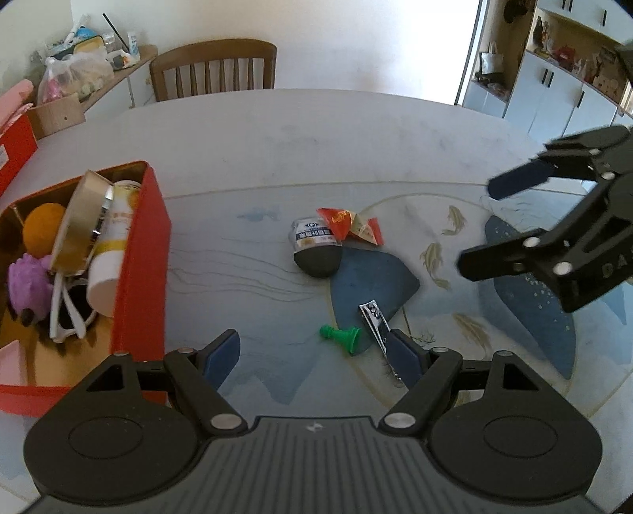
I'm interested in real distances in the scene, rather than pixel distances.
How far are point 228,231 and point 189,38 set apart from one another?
102.0 cm

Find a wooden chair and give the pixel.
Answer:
(215,51)

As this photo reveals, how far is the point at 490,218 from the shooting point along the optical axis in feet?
0.912

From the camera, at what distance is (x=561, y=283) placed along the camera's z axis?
82 millimetres

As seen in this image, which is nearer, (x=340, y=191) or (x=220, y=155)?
(x=340, y=191)

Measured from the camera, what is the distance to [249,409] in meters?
0.153

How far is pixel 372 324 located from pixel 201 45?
106.1cm

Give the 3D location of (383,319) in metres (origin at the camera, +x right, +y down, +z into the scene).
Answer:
(0.047, 0.037, 0.191)

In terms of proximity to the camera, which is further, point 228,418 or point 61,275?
point 61,275

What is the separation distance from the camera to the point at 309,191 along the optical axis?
0.280 meters

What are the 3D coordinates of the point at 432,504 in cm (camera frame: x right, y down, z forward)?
(1.9, 3.9, 3.3)

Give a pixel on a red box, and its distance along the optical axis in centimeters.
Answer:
(141, 261), 15.7 centimeters

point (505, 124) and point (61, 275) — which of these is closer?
point (61, 275)

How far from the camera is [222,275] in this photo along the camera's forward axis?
0.694 feet

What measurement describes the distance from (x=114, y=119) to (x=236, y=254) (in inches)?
16.95

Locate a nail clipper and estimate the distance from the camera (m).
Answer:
(376,318), 0.189 m

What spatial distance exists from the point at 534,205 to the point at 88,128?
73.7 cm

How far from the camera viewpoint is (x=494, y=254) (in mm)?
129

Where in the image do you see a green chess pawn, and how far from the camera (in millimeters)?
(341, 337), 177 millimeters

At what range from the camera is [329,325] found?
0.613 feet

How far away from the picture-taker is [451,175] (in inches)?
12.65

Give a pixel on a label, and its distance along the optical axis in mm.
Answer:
(317,247), 214 mm
